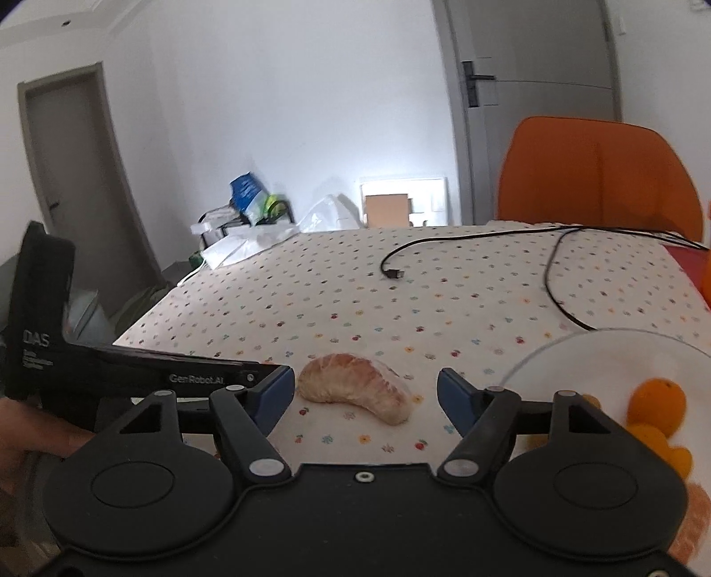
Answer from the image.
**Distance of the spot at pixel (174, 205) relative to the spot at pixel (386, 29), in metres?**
About 1.987 metres.

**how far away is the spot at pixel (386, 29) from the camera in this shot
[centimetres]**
The depth is 123.3 centimetres.

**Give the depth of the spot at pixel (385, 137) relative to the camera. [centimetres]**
About 156.1 centimetres from the camera.

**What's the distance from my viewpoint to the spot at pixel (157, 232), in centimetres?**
About 240.9 centimetres from the camera.

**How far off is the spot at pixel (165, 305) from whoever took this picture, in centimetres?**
Maybe 42.0 centimetres.

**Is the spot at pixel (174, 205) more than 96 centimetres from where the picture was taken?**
yes

